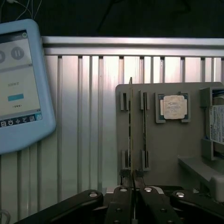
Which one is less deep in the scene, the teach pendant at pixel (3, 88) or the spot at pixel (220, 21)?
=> The teach pendant at pixel (3, 88).
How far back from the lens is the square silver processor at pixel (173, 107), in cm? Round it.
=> 33 centimetres.
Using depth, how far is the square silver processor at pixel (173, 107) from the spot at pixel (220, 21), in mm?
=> 1185 millimetres.
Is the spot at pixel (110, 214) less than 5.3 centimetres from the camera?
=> No.
